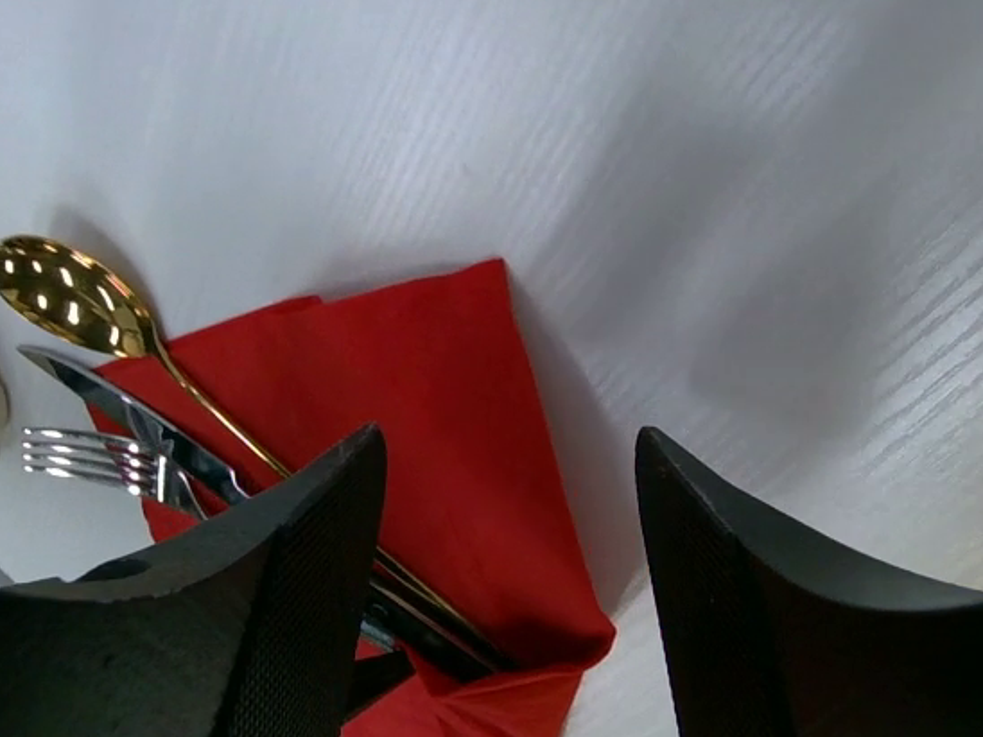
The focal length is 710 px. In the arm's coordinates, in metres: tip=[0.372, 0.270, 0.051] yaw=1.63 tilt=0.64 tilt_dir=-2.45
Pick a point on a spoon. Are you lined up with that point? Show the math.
Spoon: pixel (56, 286)
Where the gripper would land if lowered straight down: (562, 378)
Offset right in the picture ≈ -0.168 m
Offset up in the picture ≈ 0.009 m
Picture right, in the arm's axes = (cos(yaw), sin(yaw)) = (cos(1.63), sin(1.63)) = (-0.059, 0.998)
Picture up, in the arm's axes = (-sin(yaw), cos(yaw)) = (-0.998, -0.059)
Move = offset right × picture right + offset up × picture up = -0.168 × (-0.059, 0.998) + 0.009 × (-0.998, -0.059) = (0.001, -0.168) m
New position = tip + move = (0.372, 0.270) + (0.001, -0.168) = (0.373, 0.102) m
Length of the move = √(0.001² + (-0.168)²) = 0.168 m
Lined up (within 0.02 m)? 0.168 ≥ 0.02, so no
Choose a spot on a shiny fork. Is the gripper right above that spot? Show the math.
Shiny fork: pixel (104, 459)
Where the gripper would land if lowered straight down: (562, 378)
Offset right in the picture ≈ -0.186 m
Offset up in the picture ≈ -0.067 m
Picture right, in the arm's axes = (cos(yaw), sin(yaw)) = (cos(1.63), sin(1.63)) = (-0.059, 0.998)
Picture up, in the arm's axes = (-sin(yaw), cos(yaw)) = (-0.998, -0.059)
Move = offset right × picture right + offset up × picture up = -0.186 × (-0.059, 0.998) + (-0.067) × (-0.998, -0.059) = (0.078, -0.182) m
New position = tip + move = (0.372, 0.270) + (0.078, -0.182) = (0.450, 0.088) m
Length of the move = √(0.078² + (-0.182)²) = 0.198 m
Lined up (within 0.02 m)? 0.198 ≥ 0.02, so no
